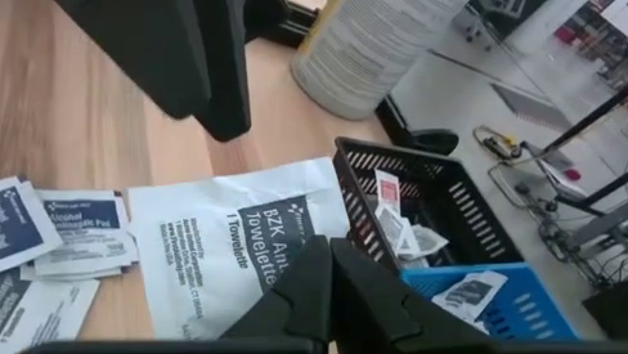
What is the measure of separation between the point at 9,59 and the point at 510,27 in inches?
230.51

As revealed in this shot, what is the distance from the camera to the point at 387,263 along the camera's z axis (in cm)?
25.9

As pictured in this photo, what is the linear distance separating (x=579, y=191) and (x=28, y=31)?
11.373 feet

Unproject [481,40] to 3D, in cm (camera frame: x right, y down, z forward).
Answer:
(201.6, -164.4, 517.1)

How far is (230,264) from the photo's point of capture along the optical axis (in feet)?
0.344

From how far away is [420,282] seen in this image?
0.850 ft

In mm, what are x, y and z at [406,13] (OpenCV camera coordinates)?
(78, -140, 364)

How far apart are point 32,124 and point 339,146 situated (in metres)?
0.196

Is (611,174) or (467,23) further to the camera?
(467,23)

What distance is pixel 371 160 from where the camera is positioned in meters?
0.337

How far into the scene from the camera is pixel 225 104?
4.69 inches

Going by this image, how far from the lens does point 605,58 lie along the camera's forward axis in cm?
458.7

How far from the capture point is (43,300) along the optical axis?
0.180 meters

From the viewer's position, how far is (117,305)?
0.200 m

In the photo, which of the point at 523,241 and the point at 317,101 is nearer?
the point at 317,101

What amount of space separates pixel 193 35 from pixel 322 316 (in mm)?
70

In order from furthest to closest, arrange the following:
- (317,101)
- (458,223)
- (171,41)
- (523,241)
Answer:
(523,241)
(317,101)
(458,223)
(171,41)

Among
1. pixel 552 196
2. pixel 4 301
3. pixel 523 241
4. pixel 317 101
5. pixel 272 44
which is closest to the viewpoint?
pixel 4 301

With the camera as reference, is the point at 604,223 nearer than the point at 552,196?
Yes

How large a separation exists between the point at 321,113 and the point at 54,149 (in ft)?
0.828

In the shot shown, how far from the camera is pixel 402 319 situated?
65 mm

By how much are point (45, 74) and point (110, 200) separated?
10.7 centimetres

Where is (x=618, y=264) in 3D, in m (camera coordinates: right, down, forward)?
(1.873, 0.541, 2.673)
